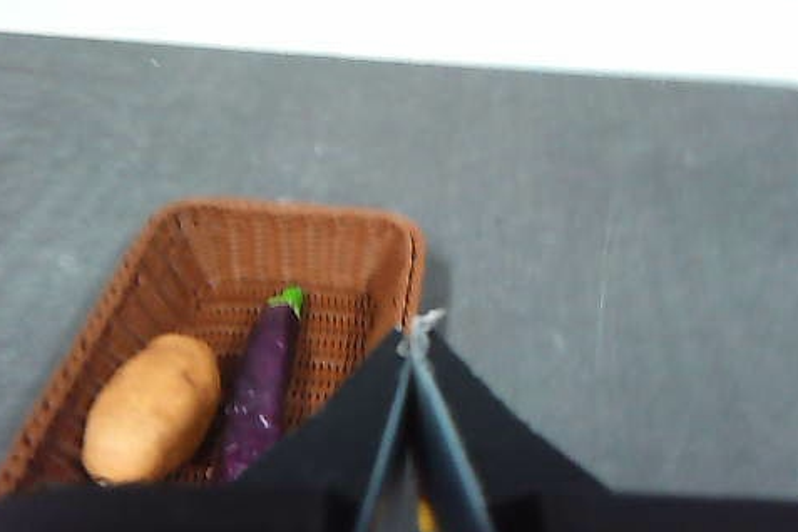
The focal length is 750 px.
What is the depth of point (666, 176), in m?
0.690
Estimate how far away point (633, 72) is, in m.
0.835
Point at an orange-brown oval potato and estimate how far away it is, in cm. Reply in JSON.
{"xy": [153, 410], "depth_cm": 39.2}
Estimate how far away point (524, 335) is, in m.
0.536
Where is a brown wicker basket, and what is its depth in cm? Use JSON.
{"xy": [198, 275], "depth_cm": 53.8}
